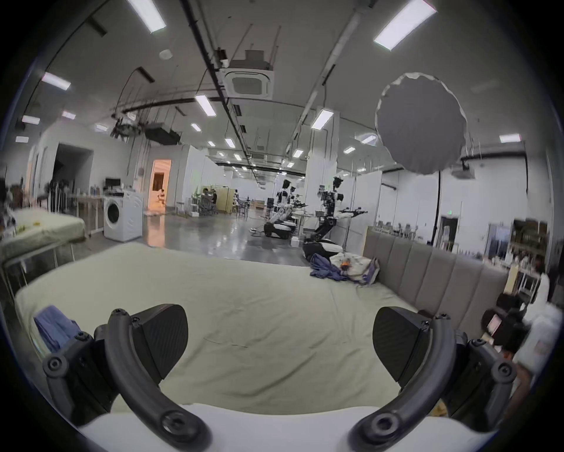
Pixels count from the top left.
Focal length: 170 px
Distance of the surface at (191, 100) from the lens?
Answer: around 346 cm
When you look at this photo, can you tell me which of the two, the surface at (198, 198) or the surface at (345, 185), is positioned farther away from the camera that took it?
Answer: the surface at (198, 198)
Determine whether the surface at (388, 267) is positioned farther from the camera than the surface at (242, 309). (yes/no)
Answer: yes
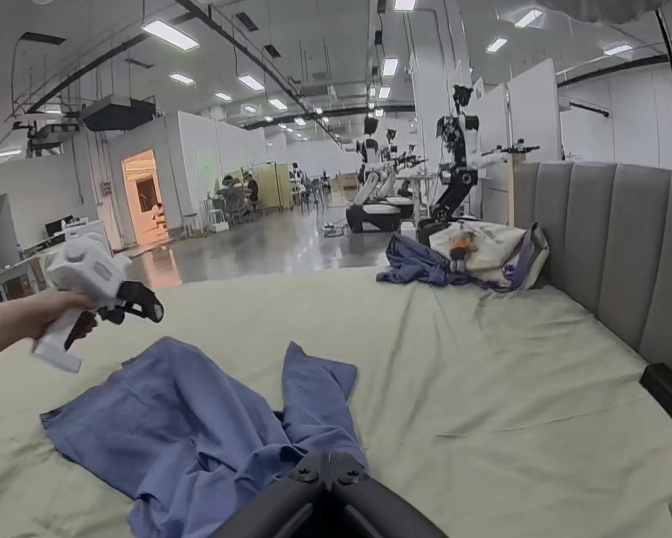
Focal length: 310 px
Distance of the surface at (269, 260) from the lens?
Answer: around 355 cm
When you look at this photo, can you tell me which of the two, the surface at (373, 224) or the surface at (413, 325), is positioned farther away from the camera that took it?
Answer: the surface at (373, 224)
Determine whether the surface at (108, 136) is positioned farther from the camera than the surface at (432, 97). (yes/no)
Answer: yes
